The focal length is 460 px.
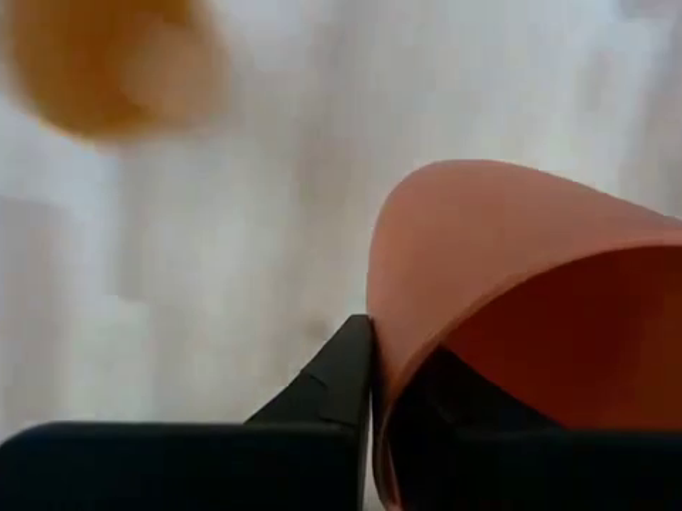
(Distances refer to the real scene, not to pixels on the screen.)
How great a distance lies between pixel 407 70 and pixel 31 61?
212 millimetres

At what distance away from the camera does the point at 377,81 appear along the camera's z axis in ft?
0.910

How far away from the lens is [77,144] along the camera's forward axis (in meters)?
0.259

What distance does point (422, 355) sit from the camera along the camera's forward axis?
7.3cm

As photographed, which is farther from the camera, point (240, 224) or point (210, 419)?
point (210, 419)

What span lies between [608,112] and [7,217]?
0.381 metres

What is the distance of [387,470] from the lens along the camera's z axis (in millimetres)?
84

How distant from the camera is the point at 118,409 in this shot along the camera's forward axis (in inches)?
11.92

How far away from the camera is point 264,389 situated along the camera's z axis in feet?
1.038

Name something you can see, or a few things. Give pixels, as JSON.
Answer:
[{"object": "cup", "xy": [550, 300]}]

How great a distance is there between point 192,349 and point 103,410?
75mm

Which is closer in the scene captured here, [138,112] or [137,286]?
[138,112]

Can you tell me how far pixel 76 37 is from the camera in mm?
246

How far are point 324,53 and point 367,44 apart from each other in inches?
1.02

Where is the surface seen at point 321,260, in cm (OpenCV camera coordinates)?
(-1.3, 0.3, 29.9)

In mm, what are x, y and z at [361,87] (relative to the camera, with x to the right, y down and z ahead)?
(12, -101, 277)

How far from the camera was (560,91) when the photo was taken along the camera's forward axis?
0.297m
